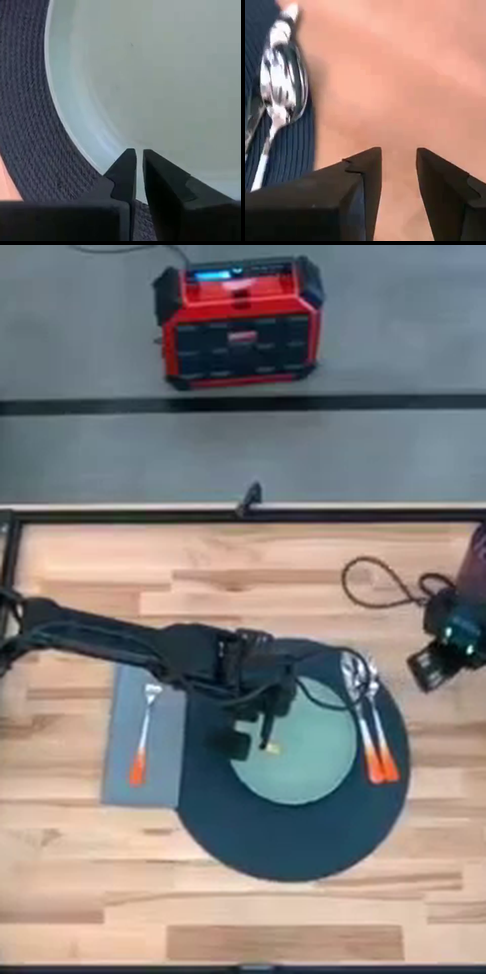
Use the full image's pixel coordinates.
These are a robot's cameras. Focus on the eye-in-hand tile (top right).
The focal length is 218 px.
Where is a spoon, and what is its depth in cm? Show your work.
Pixel: (282, 63)
Edge pixels: (261, 96), (306, 100)
Apparent size = sqrt((306 - 261)**2 + (100 - 96)**2) = 45 px
Actual size ~ 3.7 cm
Distance from the camera = focal length * actual size / apparent size = 218 * 3.7 / 45 = 17.9 cm
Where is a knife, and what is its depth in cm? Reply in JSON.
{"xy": [246, 130], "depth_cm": 18.8}
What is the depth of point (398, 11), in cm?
17.6
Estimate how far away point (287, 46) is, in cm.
17.7
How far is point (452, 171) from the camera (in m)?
0.077
